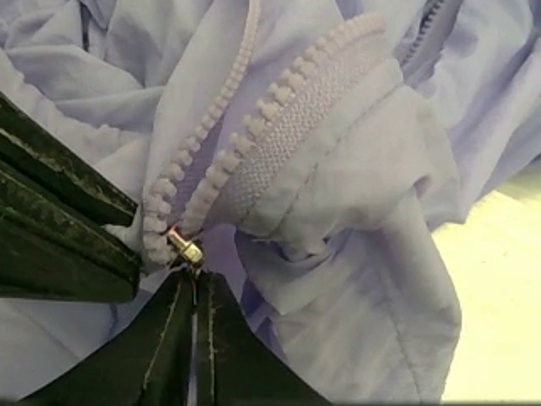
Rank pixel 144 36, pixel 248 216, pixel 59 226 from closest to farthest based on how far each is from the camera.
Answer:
pixel 59 226
pixel 248 216
pixel 144 36

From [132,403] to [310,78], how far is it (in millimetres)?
80

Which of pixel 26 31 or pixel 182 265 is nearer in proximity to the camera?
pixel 182 265

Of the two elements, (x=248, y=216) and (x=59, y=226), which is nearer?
(x=59, y=226)

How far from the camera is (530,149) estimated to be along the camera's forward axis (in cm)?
27.8

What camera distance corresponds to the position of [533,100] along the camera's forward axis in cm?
26.5

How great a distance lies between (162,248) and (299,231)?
3.0 cm

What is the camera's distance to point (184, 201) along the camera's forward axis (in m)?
0.135

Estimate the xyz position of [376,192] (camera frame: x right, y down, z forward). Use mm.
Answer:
(22, -2, 143)

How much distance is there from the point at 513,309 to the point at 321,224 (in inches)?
7.31

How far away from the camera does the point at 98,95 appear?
0.261 metres

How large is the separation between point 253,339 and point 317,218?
42mm

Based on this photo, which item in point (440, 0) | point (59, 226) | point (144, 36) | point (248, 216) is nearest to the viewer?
point (59, 226)

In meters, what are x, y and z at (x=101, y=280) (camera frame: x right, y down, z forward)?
(-0.033, 0.015, 0.125)

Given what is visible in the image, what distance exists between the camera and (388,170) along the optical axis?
143 millimetres

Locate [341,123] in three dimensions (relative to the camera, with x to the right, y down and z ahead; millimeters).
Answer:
(14, -16, 138)

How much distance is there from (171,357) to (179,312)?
0.071 ft

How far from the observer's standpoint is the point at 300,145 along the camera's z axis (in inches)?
5.27

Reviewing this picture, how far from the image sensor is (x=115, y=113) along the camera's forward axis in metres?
0.253

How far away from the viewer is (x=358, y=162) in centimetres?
14.0

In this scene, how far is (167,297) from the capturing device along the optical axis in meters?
0.127

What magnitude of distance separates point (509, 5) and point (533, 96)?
0.137 feet

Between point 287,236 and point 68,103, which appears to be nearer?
point 287,236
